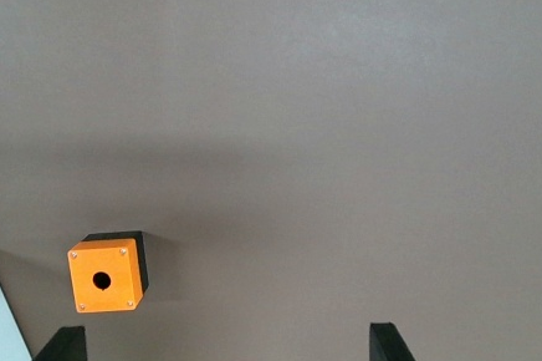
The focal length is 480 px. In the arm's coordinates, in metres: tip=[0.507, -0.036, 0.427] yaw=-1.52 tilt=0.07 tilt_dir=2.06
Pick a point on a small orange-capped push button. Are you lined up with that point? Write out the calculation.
Small orange-capped push button: pixel (106, 263)
Where the gripper would land: (269, 154)
Offset right in the picture: about -0.186 m
Offset up in the picture: about -0.118 m
Picture right, in the arm's axes = (cos(yaw), sin(yaw)) = (cos(-1.52), sin(-1.52)) = (0.051, -0.999)
Picture up, in the arm's axes = (-sin(yaw), cos(yaw)) = (0.999, 0.051)
Move = offset right * picture right + offset up * picture up = -0.186 * (0.051, -0.999) + (-0.118) * (0.999, 0.051) = (-0.127, 0.180) m
New position = tip + move = (0.507, -0.036) + (-0.127, 0.180) = (0.380, 0.144) m
Distance to move = sqrt((-0.127)^2 + 0.180^2) = 0.220 m
Lined up (within 0.02 m)? 0.220 >= 0.02, so no
